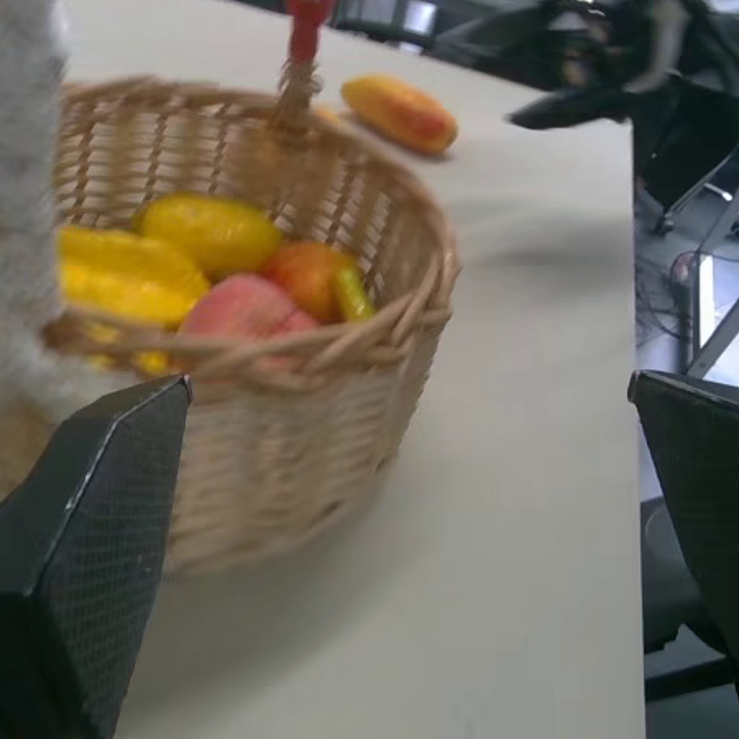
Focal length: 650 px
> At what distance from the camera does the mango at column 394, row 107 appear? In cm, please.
55.3
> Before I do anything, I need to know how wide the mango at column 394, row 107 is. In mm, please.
48
